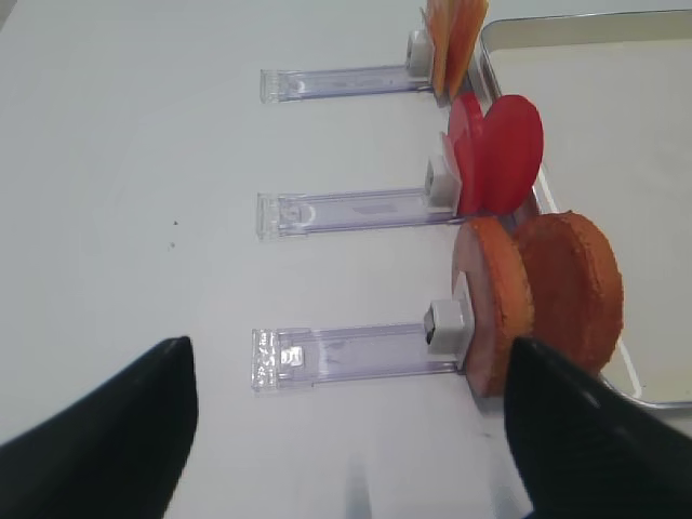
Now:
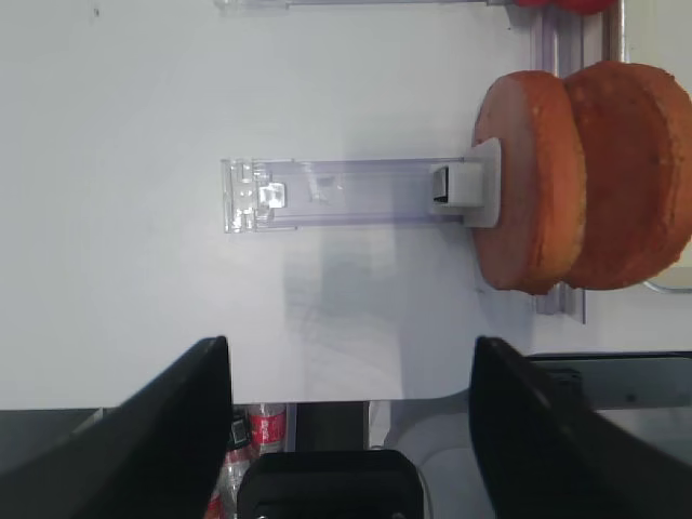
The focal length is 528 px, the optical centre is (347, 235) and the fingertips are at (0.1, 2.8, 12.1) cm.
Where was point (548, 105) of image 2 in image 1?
[491, 236]
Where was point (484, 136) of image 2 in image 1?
[456, 277]
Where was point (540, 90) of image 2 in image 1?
[483, 227]
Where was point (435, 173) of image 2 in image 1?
[424, 318]
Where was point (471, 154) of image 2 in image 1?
[452, 298]
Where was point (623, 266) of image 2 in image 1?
[583, 341]
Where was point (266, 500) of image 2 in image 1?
out of view
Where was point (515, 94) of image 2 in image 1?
[468, 235]
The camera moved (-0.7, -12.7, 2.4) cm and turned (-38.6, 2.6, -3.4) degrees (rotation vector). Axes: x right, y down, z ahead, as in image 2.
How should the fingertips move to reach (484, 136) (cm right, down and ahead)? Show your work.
In image 1: (456, 277)
Lens distortion: small
Without the rotation = (456, 277) rotated by (38.6, -2.6, 3.4) degrees = (458, -112)
Shift in y = -112 - 136 = -248 px
Pixels from centre = -112 - 235 = -347 px
Depth = (focal length * move down - pixels from centre * move ahead) / shift = (528 * (-12.7) - (-347) * 2.4) / (-248) = (-6705.6 - (-832.8)) / (-248) = -5872.8 / (-248) = 23.7 cm
Right of the camera = (x - centre x) * depth / focal length = (484 - 347) * 23.7 / 528 = 6.1 cm
Down from the camera = (y - centre y) * depth / focal length = (136 - 235) * 23.7 / 528 = -4.4 cm
From the fingertips = (right, down, depth) - fingertips = (6.1, -4.4, 23.7) - (0.1, 2.8, 12.1) = (6.0, -7.2, 11.6) cm
Is that point where the fingertips would close? no
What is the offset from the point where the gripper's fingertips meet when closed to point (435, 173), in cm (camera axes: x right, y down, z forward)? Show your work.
In image 1: (424, 318)
Lens distortion: small
Without the rotation = (424, 318) rotated by (38.6, -2.6, 3.4) degrees = (413, -60)
Shift in y = -60 - 173 = -233 px
Pixels from centre = -60 - 235 = -295 px
Depth = (focal length * move down - pixels from centre * move ahead) / shift = (528 * (-12.7) - (-295) * 2.4) / (-233) = (-6705.6 - (-708)) / (-233) = -5997.6 / (-233) = 25.7 cm
Right of the camera = (x - centre x) * depth / focal length = (435 - 347) * 25.7 / 528 = 4.3 cm
Down from the camera = (y - centre y) * depth / focal length = (173 - 235) * 25.7 / 528 = -3.0 cm
From the fingertips = (right, down, depth) - fingertips = (4.3, -3.0, 25.7) - (0.1, 2.8, 12.1) = (4.2, -5.8, 13.6) cm
Is that point where the fingertips would close? no
